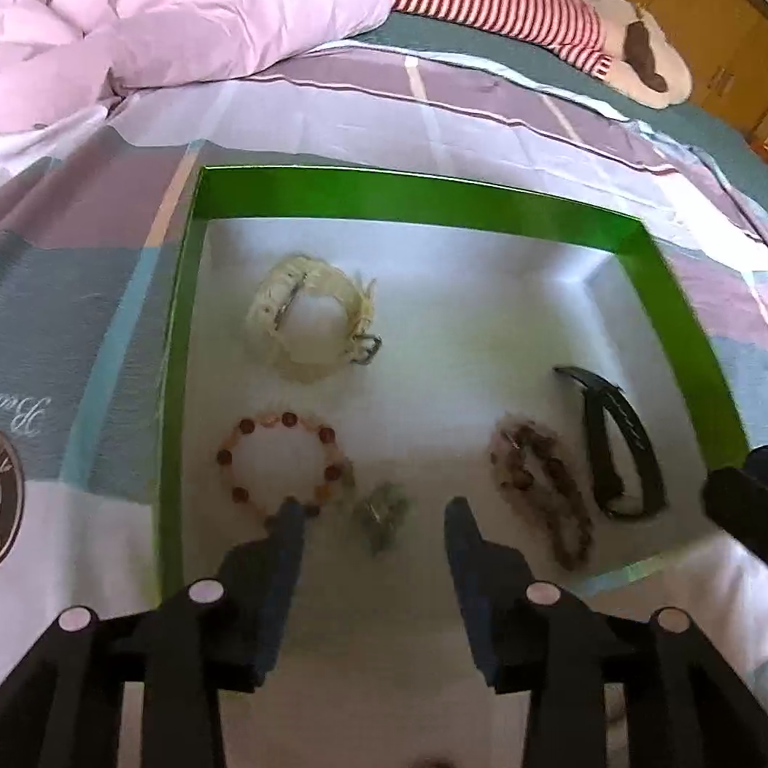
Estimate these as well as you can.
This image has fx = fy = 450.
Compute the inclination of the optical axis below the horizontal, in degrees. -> 59
